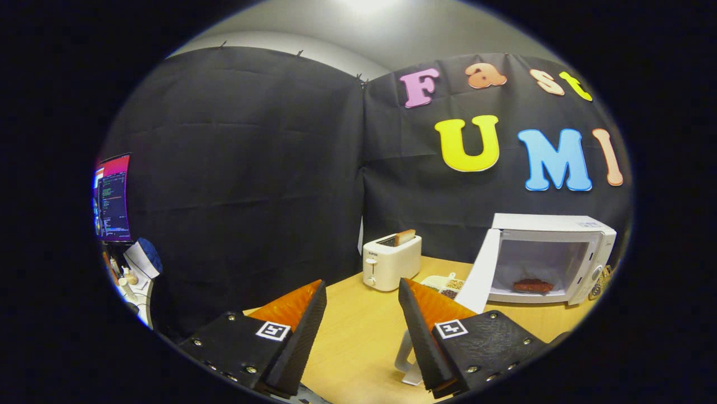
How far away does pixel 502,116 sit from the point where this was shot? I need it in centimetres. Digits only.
54.4

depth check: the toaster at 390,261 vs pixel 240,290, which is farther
pixel 240,290

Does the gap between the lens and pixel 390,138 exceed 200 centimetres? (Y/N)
N

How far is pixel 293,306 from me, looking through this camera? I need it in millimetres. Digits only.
94

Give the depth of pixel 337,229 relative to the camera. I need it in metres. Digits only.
0.884

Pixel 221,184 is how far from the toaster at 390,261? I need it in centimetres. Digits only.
64.2

